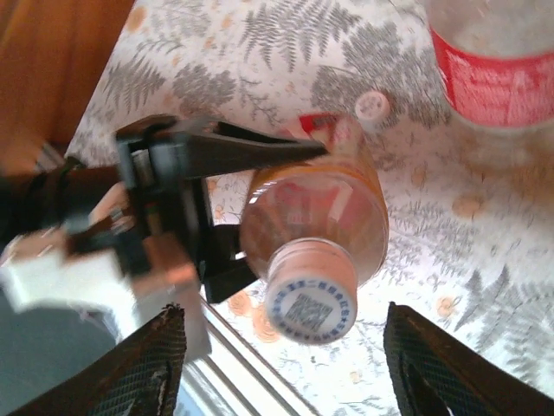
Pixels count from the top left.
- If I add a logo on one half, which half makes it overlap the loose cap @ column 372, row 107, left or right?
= right
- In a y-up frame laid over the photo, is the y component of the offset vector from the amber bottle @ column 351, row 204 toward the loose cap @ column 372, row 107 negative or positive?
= positive
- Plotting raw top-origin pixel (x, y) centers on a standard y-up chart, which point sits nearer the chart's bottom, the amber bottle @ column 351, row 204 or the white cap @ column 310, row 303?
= the amber bottle
